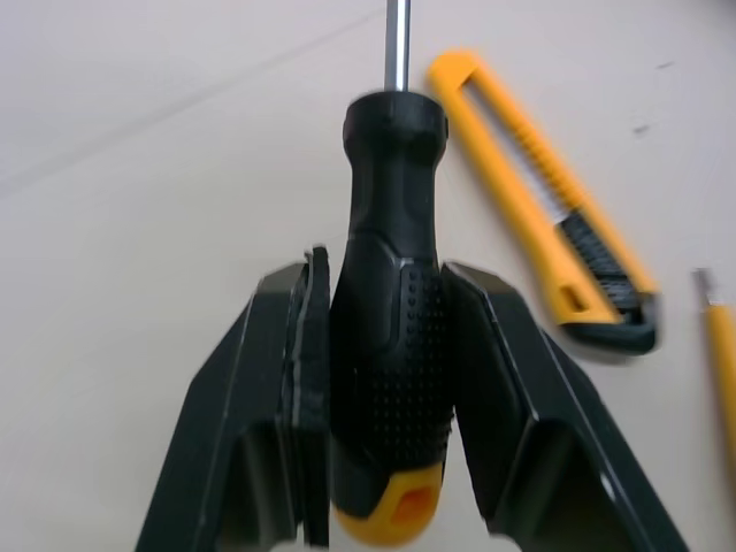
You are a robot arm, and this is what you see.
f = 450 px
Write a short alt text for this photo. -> A robot gripper holds a screwdriver above a pale surface with a yellow utility knife lying nearby.
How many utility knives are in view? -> One
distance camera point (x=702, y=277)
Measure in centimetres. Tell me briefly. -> Along the camera's viewing axis, point (x=702, y=277) is 16 cm out.
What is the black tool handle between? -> The black tool handle is between the two dark gripper fingers.
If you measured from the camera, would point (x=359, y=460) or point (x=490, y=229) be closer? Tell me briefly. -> Looking at point (x=359, y=460) and point (x=490, y=229), what sits nearer the lens is point (x=359, y=460).
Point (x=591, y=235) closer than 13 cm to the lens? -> Nope
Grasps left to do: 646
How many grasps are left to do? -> 646 grasps
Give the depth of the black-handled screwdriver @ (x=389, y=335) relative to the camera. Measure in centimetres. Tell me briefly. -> The black-handled screwdriver @ (x=389, y=335) sits 8 cm from the camera.
